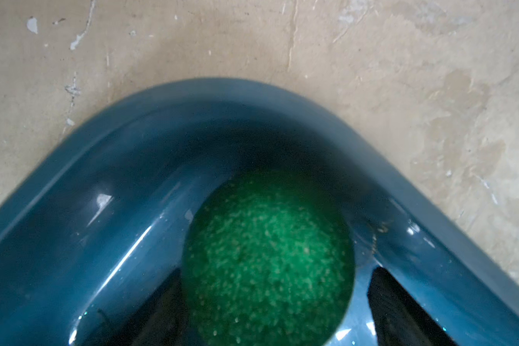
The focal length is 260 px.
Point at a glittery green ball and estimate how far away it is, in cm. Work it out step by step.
Location: (269, 258)
Edge pixels: (182, 269), (354, 269)
Span in pixels = 354 − 182 = 172 px
True span ≈ 5.9 cm
Depth = focal length × true span ÷ span in pixels = 260 × 5.9 ÷ 172 = 8.9 cm
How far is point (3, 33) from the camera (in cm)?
12.4
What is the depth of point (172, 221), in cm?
11.8
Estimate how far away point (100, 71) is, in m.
0.125
